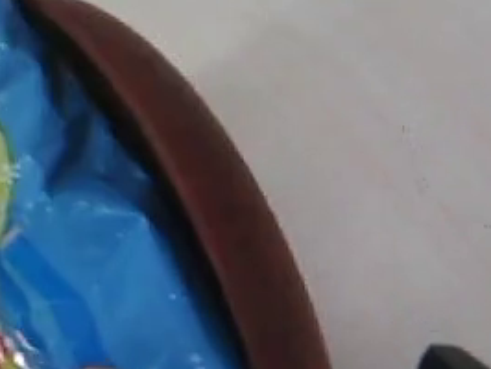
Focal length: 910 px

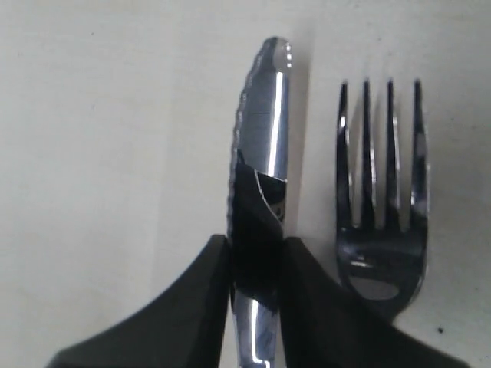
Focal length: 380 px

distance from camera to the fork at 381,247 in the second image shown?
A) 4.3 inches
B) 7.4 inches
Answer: A
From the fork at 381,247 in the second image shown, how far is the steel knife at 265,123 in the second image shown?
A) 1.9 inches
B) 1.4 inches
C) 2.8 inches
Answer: A
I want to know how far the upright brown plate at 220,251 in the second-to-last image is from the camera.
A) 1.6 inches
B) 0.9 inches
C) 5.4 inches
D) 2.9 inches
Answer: C
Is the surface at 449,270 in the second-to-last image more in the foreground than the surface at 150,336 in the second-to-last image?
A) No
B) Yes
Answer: A
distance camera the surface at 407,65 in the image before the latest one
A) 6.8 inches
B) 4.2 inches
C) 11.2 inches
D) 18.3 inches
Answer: C
